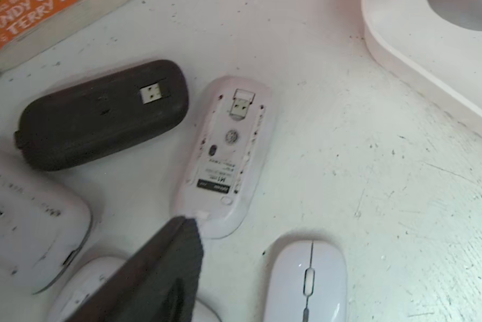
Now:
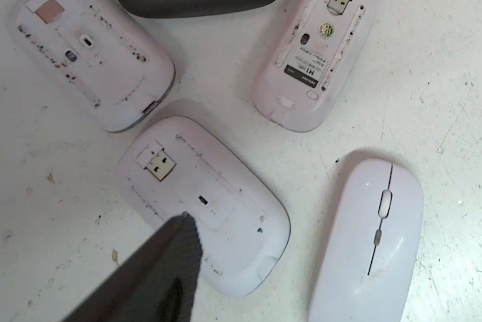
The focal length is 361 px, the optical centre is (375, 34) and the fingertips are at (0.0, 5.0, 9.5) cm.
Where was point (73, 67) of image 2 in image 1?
out of view
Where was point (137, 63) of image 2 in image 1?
[52, 219]
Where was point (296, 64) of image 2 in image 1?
[207, 176]
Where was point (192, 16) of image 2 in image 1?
[103, 156]
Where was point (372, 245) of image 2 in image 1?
out of view
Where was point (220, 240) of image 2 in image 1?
out of view
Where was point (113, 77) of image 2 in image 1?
[28, 240]
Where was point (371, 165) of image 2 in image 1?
[293, 248]
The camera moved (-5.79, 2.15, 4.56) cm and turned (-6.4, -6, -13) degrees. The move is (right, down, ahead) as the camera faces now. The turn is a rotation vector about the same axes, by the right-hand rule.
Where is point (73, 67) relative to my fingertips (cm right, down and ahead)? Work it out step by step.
Same point in image 1: out of view, so can't triangulate
Depth by eye ≈ 22.1 cm
Right of the camera = (x − centre x) × depth ÷ focal length = (73 − 375) × 22.1 ÷ 361 = -18.5 cm
Down from the camera = (y − centre y) × depth ÷ focal length = (67 − 34) × 22.1 ÷ 361 = 2.0 cm
From the fingertips = (right, down, depth) − fingertips = (-18.5, 2.0, 22.1) − (0.0, 5.0, 9.5) = (-18.5, -3.0, 12.6) cm
Between the fingers? no
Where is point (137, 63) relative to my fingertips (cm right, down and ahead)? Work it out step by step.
Same point in image 1: (52, 219)
Lens distortion: small
Corrected for the turn = (52, 219) rotated by (6.4, 6, 13) degrees = (100, 95)
Parallax in x = 100 − 137 = -37 px
Pixels from centre = 100 − 375 = -275 px
Depth = (focal length × move right − pixels from centre × move ahead) ÷ parallax = (361 × (-5.79) − (-275) × 4.56) ÷ (-37) = (-2090.19 − (-1254)) ÷ (-37) = -836.19 ÷ (-37) = 22.6 cm
Right of the camera = (x − centre x) × depth ÷ focal length = (137 − 375) × 22.6 ÷ 361 = -14.9 cm
Down from the camera = (y − centre y) × depth ÷ focal length = (63 − 34) × 22.6 ÷ 361 = 1.8 cm
From the fingertips = (right, down, depth) − fingertips = (-14.9, 1.8, 22.6) − (0.0, 5.0, 9.5) = (-14.9, -3.2, 13.1) cm
Between the fingers? no
